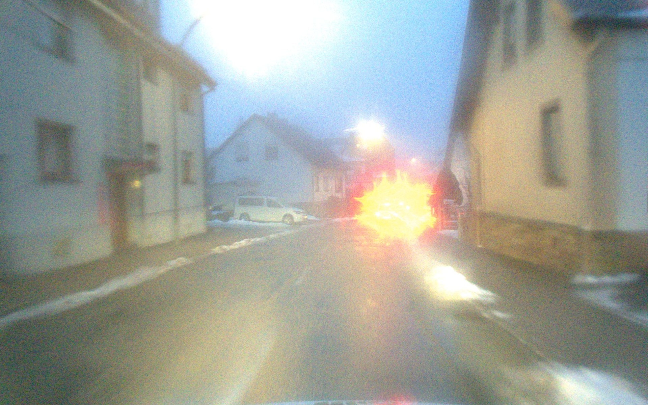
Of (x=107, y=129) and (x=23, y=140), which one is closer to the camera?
(x=23, y=140)

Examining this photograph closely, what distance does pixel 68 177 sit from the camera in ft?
40.8

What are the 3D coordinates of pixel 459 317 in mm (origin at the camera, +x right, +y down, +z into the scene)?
(1838, 1596, 7723)

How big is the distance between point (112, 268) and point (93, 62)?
4.93m

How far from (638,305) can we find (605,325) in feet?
4.57

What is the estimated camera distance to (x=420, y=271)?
11.9 meters

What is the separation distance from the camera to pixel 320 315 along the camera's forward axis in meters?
7.53

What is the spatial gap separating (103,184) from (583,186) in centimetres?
1103

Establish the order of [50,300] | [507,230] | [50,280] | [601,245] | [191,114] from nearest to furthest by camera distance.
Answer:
[50,300]
[601,245]
[50,280]
[507,230]
[191,114]

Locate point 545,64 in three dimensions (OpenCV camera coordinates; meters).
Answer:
(4.76, -2.83, 11.99)

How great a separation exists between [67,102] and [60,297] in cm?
504

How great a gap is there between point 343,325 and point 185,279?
4702 mm

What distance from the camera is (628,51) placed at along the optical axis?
955 centimetres

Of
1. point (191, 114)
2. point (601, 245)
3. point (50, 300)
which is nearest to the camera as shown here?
point (50, 300)

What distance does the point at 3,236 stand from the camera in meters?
9.51

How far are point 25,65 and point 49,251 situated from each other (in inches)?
138

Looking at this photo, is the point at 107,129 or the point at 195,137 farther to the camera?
the point at 195,137

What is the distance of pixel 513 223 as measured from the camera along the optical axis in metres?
14.5

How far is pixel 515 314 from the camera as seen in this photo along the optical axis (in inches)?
300

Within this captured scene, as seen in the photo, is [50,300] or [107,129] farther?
[107,129]

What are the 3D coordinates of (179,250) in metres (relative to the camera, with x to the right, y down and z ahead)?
(-4.58, 1.49, 16.64)

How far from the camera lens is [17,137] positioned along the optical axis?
32.9 ft

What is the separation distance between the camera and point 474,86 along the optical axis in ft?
56.7
